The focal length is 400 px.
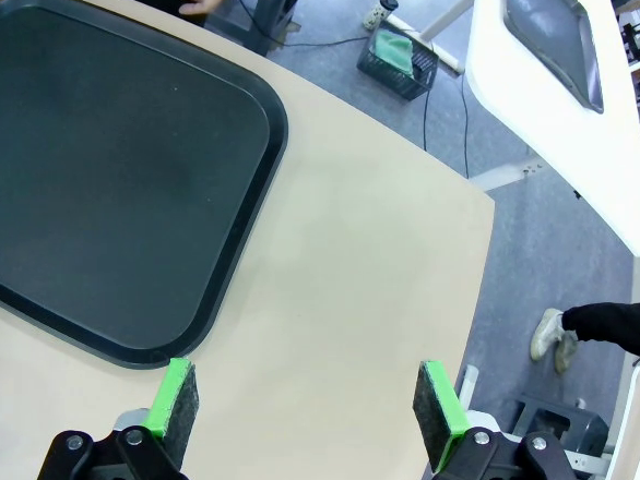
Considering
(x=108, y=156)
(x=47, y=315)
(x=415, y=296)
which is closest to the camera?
(x=47, y=315)

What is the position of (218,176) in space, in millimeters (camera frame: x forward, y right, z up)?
(315, -83, 53)

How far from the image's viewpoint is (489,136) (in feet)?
5.655

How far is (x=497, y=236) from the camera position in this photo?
1.631 metres

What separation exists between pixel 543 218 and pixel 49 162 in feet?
6.775

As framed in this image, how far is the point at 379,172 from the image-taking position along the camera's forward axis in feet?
1.252

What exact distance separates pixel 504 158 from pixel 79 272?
1.882 m

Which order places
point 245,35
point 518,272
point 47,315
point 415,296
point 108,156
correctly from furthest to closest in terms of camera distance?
point 518,272
point 245,35
point 415,296
point 108,156
point 47,315

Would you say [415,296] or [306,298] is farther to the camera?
[415,296]

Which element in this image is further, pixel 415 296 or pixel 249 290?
pixel 415 296

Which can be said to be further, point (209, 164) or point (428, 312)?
point (428, 312)

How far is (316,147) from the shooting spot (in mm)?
358

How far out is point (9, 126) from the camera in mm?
248

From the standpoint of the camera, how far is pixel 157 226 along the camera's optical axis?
0.950 ft

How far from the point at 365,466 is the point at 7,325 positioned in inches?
13.28

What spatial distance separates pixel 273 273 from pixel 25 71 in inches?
11.61

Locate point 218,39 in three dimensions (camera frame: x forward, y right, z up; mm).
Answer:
(335, -96, 192)

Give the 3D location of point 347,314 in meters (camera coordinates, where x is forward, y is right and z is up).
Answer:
(0.344, 0.025, -0.066)

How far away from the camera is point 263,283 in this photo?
1.051 ft

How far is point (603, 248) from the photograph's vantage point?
208.3 centimetres

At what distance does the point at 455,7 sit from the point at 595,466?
5.516ft

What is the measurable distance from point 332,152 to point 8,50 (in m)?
0.336

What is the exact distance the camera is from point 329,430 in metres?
0.320
